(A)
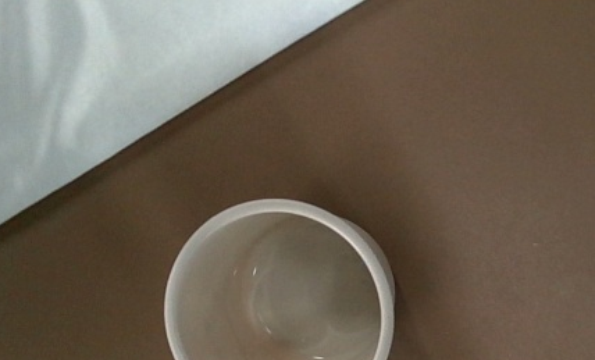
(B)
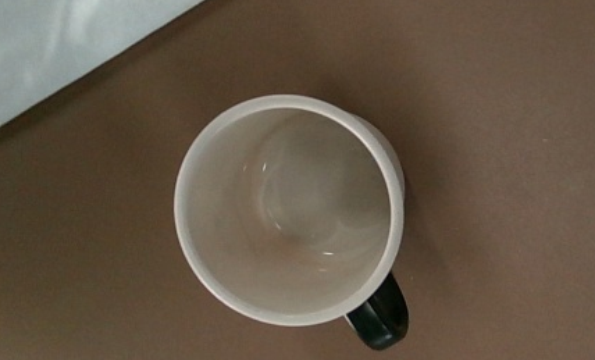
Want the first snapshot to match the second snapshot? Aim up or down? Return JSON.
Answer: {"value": "down"}
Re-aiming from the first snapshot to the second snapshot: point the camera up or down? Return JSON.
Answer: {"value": "down"}
